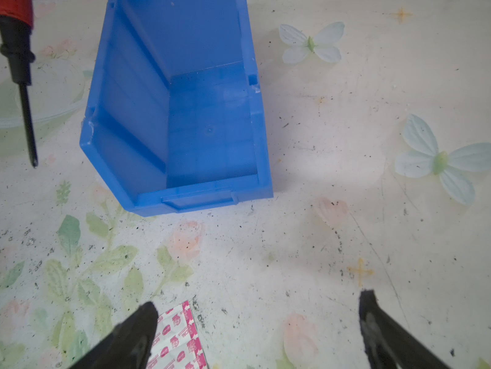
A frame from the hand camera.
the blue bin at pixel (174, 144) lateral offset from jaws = left: 0.116 meters
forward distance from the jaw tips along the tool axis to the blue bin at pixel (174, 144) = 0.230 meters
